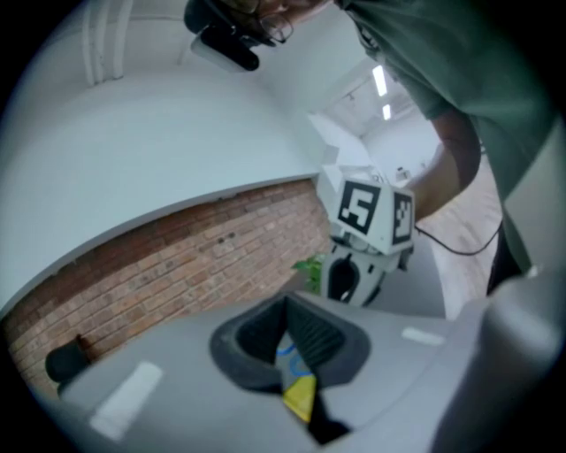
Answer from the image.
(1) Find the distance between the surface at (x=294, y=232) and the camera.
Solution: I'd say 100.5 centimetres.
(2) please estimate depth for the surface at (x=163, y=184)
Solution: 43.8 centimetres.
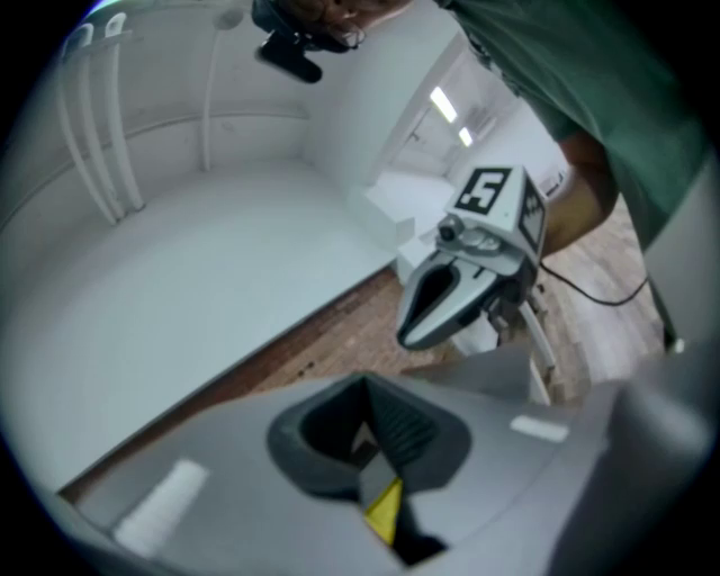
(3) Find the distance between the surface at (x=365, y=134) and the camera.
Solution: I'd say 109.6 centimetres.
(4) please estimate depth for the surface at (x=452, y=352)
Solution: 133.1 centimetres.
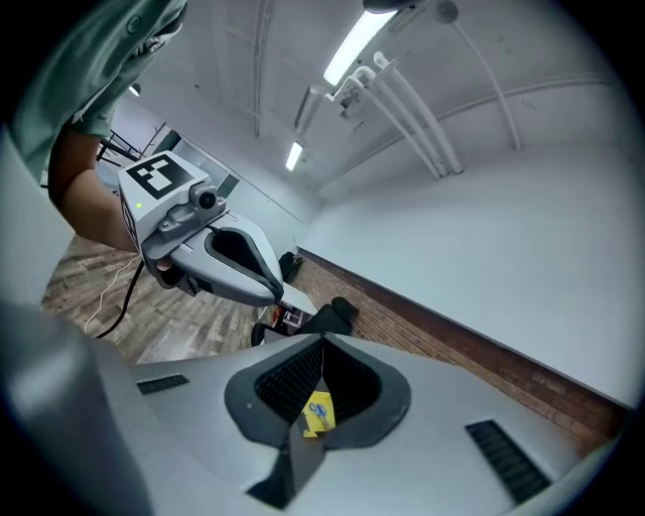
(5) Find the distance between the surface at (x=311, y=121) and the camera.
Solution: I'd say 154.6 centimetres.
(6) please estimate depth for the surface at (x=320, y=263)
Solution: 264.6 centimetres.
